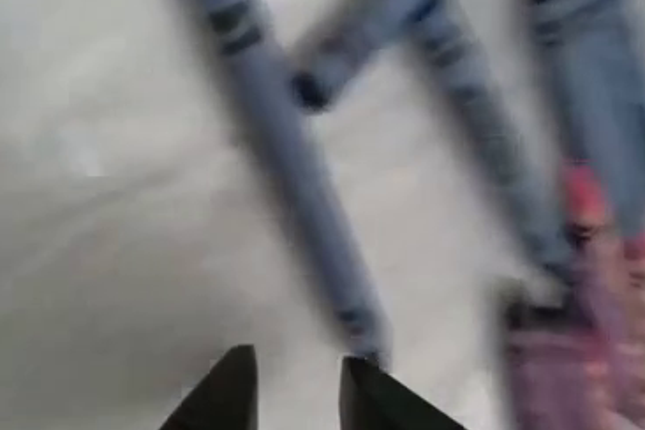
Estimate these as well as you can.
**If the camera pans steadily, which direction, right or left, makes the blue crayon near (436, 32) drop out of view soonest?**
left

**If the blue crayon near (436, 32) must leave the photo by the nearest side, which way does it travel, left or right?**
right

